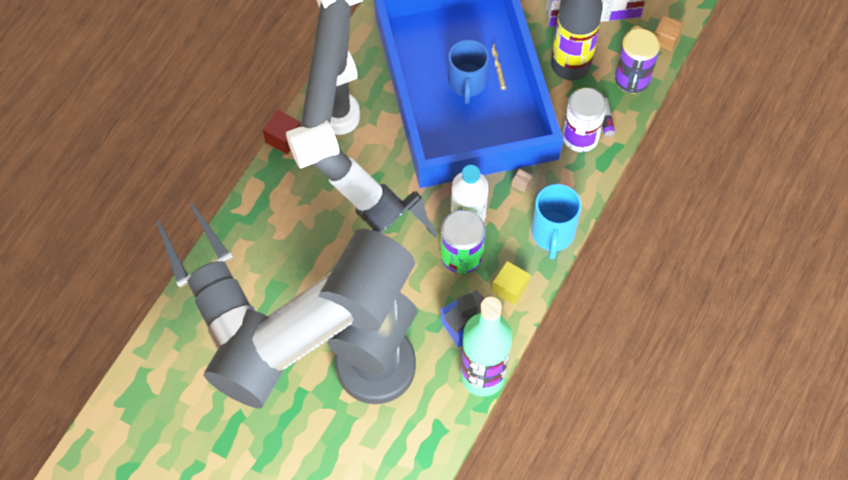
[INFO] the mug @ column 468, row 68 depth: 2.6 m
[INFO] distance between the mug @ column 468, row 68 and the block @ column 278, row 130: 0.4 m
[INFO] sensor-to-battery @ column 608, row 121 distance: 2.5 m
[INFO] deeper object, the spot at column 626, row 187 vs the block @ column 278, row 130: the spot at column 626, row 187
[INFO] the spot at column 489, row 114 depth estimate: 2.5 m
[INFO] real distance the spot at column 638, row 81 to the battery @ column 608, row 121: 0.1 m
